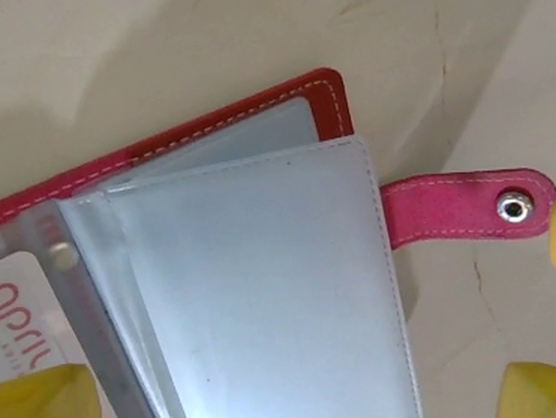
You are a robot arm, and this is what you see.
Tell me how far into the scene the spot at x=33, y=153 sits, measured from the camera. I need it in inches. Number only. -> 4.7
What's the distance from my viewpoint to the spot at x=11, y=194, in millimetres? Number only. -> 119
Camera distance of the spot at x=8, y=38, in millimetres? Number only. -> 111
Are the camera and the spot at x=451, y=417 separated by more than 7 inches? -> yes
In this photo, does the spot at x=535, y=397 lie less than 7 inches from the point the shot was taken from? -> yes
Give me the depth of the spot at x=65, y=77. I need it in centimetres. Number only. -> 11.8
